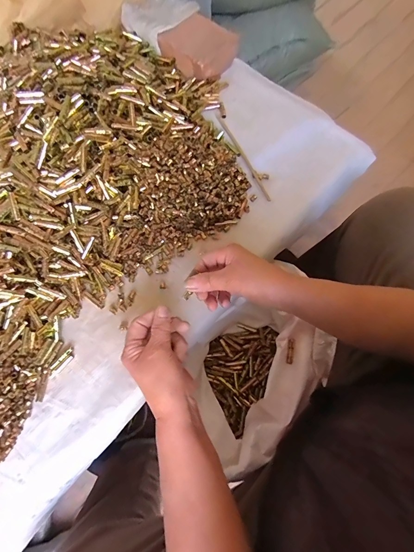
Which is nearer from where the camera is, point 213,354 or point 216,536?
point 216,536

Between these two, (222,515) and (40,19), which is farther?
(40,19)

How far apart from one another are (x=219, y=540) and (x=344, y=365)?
25.3 centimetres

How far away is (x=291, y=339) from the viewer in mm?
507

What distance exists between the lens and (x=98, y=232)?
1.599ft

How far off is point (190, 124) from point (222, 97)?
120 mm

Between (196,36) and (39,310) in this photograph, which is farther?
(196,36)

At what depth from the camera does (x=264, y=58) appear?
1.003 meters

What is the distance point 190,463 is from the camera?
0.306 metres

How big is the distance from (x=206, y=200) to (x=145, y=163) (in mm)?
113

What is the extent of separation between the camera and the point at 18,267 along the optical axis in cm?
44.4

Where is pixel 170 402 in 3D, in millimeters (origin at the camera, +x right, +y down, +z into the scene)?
(-40, 137, 329)

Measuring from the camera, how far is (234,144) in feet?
1.853

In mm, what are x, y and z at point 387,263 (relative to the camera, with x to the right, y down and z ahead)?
(302, -21, 507)

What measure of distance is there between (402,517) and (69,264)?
483 millimetres

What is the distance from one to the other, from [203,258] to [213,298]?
5.5 cm

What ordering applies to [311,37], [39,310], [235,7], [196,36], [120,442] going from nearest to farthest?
[39,310] → [196,36] → [120,442] → [235,7] → [311,37]

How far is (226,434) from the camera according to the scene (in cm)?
46.2

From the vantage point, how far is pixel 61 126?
1.424ft

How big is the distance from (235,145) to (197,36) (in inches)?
9.40

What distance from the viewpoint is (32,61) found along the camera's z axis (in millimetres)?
457

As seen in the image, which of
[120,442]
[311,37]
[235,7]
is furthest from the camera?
[311,37]

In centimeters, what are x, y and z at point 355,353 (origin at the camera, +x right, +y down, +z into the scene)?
(20.3, 10.6, 41.4)
